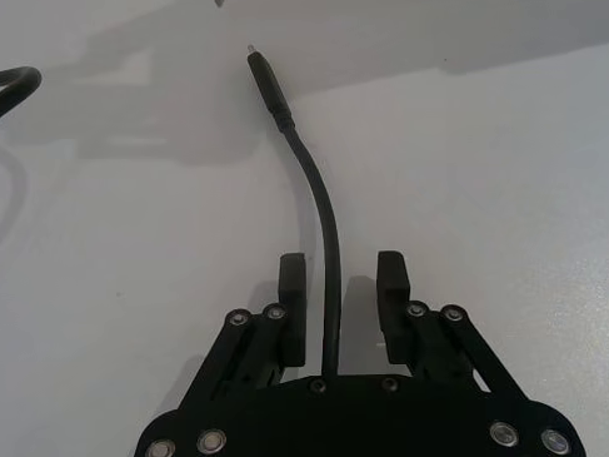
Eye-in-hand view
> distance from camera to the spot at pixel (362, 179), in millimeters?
That's 221mm.
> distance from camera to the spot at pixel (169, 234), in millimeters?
That's 218mm.
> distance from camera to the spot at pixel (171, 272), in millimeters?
That's 210mm.
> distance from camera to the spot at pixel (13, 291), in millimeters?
That's 212mm.
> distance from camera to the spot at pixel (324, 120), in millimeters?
That's 237mm.
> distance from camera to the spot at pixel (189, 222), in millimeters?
That's 220mm.
